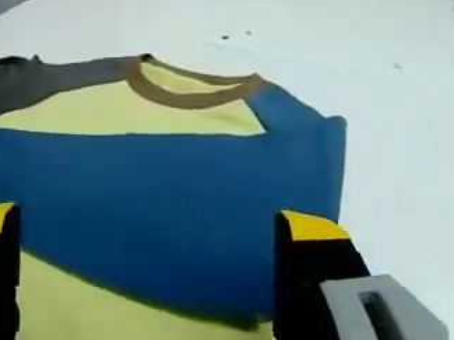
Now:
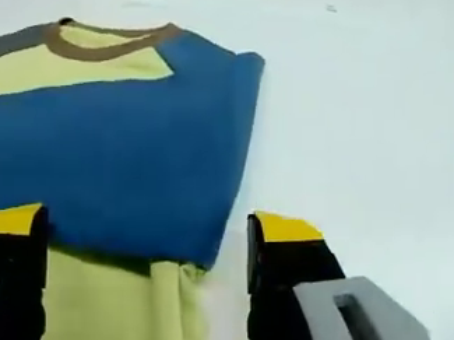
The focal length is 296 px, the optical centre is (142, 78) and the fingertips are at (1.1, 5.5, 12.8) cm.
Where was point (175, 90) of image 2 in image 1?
[267, 150]
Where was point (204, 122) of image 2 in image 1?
[298, 187]
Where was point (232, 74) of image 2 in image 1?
[322, 139]
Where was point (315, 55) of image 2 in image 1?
[386, 117]
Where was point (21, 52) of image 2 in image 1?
[100, 87]
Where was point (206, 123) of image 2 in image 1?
[300, 188]
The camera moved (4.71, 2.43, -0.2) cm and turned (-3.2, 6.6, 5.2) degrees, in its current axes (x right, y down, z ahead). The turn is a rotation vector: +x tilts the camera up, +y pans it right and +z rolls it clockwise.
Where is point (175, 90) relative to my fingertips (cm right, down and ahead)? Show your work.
In image 1: (267, 150)
Lens distortion: too large to triangulate
Estimated depth ≈ 20.3 cm
Right of the camera = (x − centre x) × depth / focal length = (175 − 142) × 20.3 / 296 = 2.3 cm
Down from the camera = (y − centre y) × depth / focal length = (90 − 78) × 20.3 / 296 = 0.8 cm
From the fingertips = (right, down, depth) − fingertips = (2.3, 0.8, 20.3) − (1.1, 5.5, 12.8) = (1.2, -4.7, 7.5) cm
Between the fingers? no
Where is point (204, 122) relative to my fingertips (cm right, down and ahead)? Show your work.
In image 1: (298, 187)
Lens distortion: too large to triangulate
Estimated depth ≈ 17.5 cm
Right of the camera ≈ 3.8 cm
Down from the camera ≈ 2.7 cm
From the fingertips = (right, down, depth) − fingertips = (3.8, 2.7, 17.5) − (1.1, 5.5, 12.8) = (2.7, -2.8, 4.7) cm
Between the fingers? no
